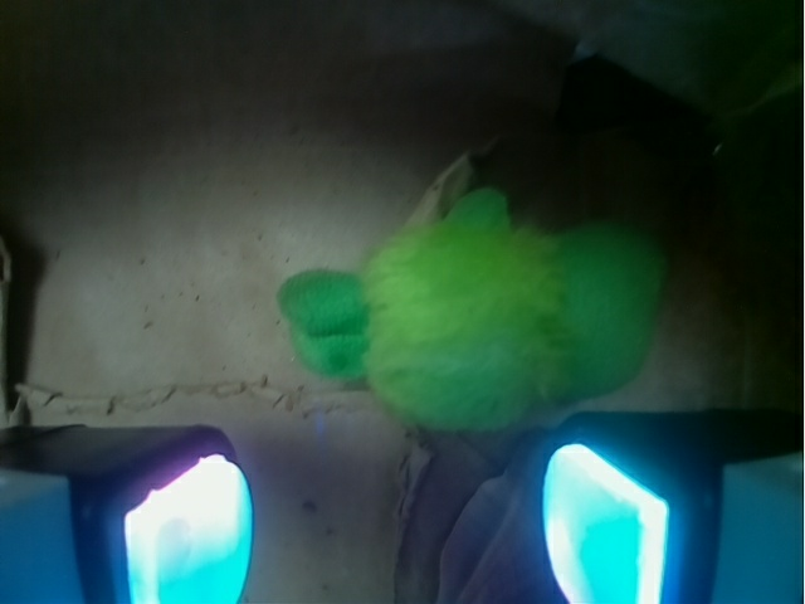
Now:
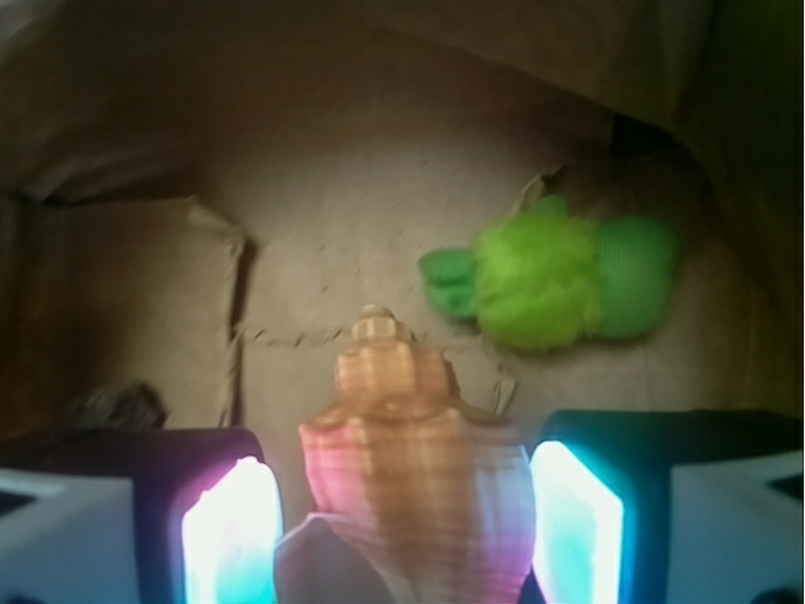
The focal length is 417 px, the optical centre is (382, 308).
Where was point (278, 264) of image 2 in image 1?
[74, 289]
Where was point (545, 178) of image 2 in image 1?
[474, 159]
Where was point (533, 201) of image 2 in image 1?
[457, 197]
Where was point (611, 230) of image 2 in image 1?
[576, 248]
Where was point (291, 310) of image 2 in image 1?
[98, 359]
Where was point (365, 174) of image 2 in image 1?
[202, 146]
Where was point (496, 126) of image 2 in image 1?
[398, 78]
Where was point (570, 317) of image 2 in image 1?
[516, 390]
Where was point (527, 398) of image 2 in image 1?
[449, 468]
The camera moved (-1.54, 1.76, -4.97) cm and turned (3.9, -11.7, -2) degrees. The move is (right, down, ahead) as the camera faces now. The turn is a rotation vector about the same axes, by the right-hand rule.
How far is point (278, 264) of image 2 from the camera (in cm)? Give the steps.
In image 1: (74, 289)
Lens distortion: too large to triangulate
Depth by eye ≈ 16.6 cm
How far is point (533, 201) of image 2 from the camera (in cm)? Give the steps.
In image 1: (457, 197)
Lens distortion: small
With the camera's turn undone = (457, 197) rotated by (-3.9, 11.7, 2) degrees = (551, 226)
Parallax in y = 226 - 201 = 25 px
Pixels from centre = 226 - 308 = -82 px
Depth = (focal length · move down - pixels from centre · move ahead) / parallax = (417 · 1.76 - (-82) · (-4.97)) / 25 = (733.92 - 407.54) / 25 = 326.38 / 25 = 13.1 cm
